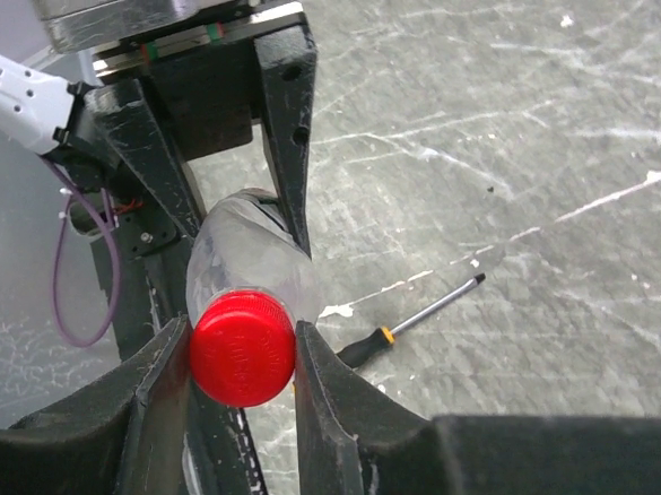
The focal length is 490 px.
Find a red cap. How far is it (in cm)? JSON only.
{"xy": [240, 340], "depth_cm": 13.7}
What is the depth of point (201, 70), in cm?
18.7
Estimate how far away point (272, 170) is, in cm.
22.6
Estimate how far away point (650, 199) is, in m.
0.41
